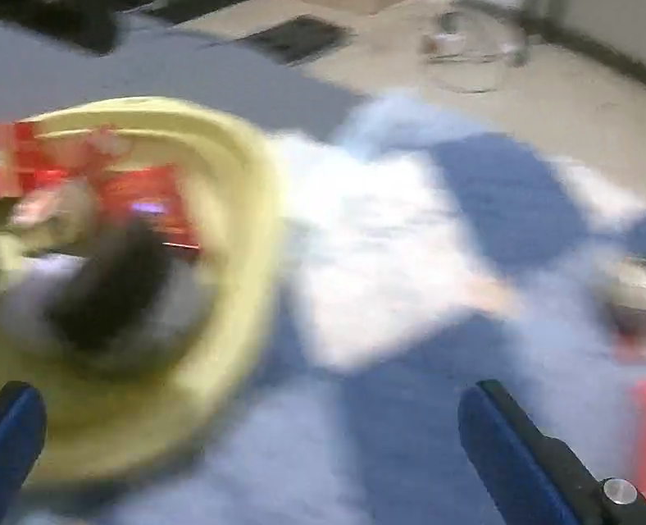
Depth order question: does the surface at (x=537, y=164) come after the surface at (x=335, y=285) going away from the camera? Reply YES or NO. YES.
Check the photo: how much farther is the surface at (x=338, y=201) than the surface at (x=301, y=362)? 3.1 inches.
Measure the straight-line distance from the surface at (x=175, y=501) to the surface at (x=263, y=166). 8.7 inches.
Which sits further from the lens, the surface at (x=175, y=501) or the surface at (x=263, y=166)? The surface at (x=263, y=166).
